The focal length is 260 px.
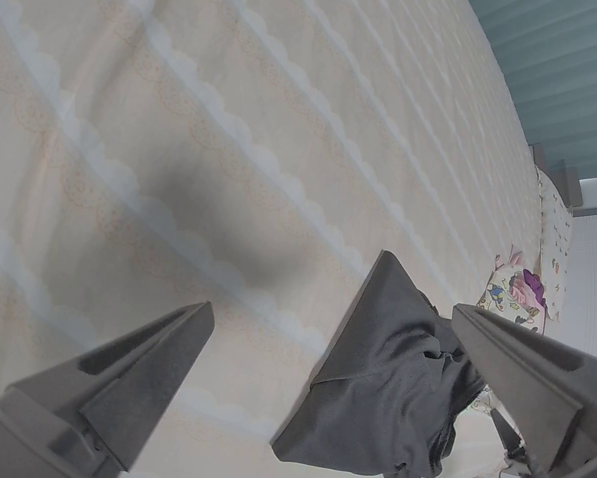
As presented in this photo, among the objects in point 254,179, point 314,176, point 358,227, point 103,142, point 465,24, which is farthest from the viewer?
point 465,24

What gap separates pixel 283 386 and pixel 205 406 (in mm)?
58

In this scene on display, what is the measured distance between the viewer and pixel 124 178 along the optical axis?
129 mm

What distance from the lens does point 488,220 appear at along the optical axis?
460 millimetres

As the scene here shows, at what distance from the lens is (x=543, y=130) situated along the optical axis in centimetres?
110.3

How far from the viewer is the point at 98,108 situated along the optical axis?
11.5 cm

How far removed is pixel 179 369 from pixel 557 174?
7.163 feet

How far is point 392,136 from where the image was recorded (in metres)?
0.262

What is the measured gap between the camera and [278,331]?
0.187 m

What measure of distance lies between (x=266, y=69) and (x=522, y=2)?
1515 mm

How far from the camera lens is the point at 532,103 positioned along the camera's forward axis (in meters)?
1.017

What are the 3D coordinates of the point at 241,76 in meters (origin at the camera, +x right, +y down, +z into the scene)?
(-0.043, -0.113, 0.162)

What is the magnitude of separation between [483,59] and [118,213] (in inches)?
38.49

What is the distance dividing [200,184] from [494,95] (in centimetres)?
90.7

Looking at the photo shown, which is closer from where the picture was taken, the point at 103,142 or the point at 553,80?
the point at 103,142

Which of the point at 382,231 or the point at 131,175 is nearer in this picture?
the point at 131,175

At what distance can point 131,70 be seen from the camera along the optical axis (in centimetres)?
12.2

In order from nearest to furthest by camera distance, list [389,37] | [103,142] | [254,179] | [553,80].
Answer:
[103,142], [254,179], [389,37], [553,80]

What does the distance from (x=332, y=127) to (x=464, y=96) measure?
1.363 feet

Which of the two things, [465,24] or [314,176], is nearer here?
[314,176]

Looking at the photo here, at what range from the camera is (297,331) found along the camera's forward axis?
7.73 inches

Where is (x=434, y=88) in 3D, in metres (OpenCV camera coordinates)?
(0.213, -0.230, 0.330)

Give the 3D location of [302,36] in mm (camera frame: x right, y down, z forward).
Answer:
(0, -177, 188)
